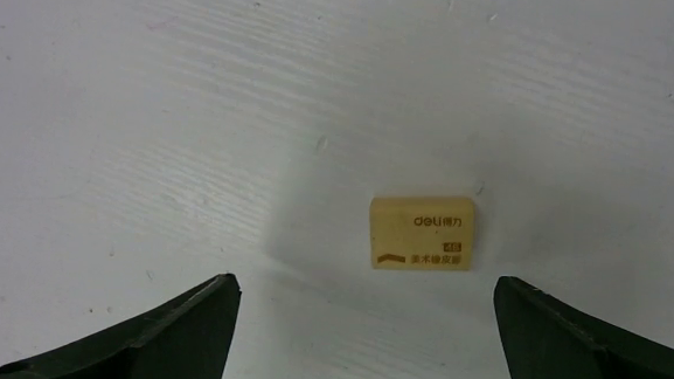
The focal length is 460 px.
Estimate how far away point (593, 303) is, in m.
0.157
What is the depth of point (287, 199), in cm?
15.8
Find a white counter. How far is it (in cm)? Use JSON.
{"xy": [169, 83], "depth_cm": 15.0}
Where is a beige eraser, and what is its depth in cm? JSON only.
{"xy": [422, 234], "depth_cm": 14.5}
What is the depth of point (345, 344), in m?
0.175
